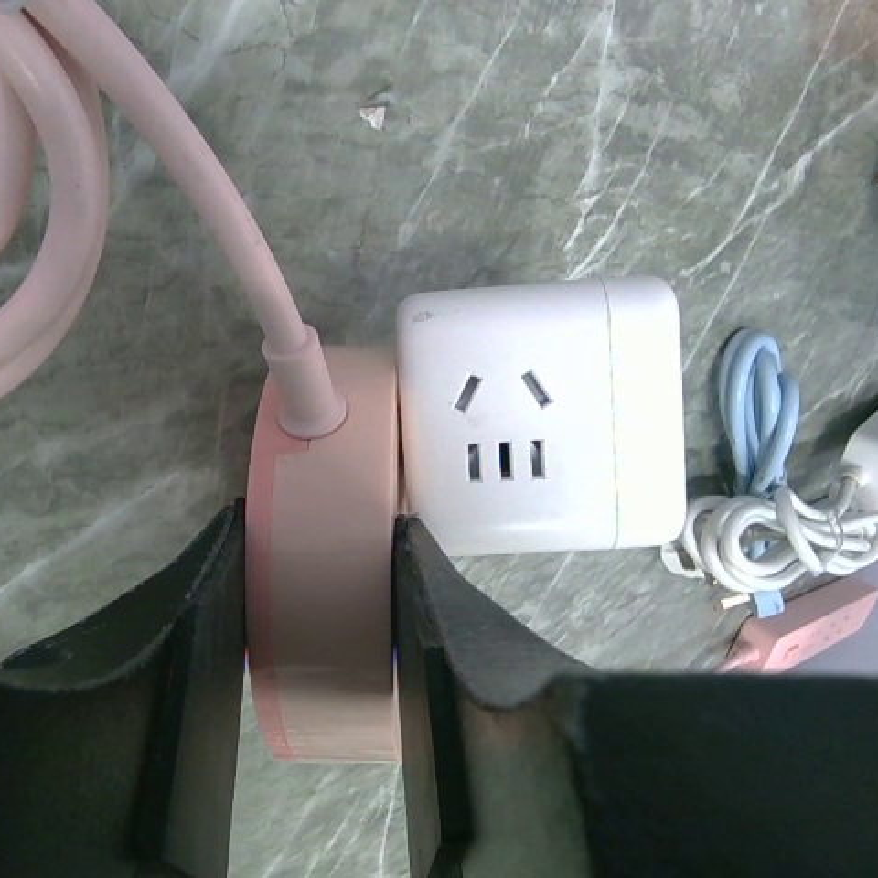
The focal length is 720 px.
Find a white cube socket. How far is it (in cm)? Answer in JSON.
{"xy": [546, 434], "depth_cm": 14.4}
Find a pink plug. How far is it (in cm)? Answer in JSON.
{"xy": [818, 621], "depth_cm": 54.6}
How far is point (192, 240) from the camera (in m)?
0.175
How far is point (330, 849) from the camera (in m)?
0.330
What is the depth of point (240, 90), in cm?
16.6
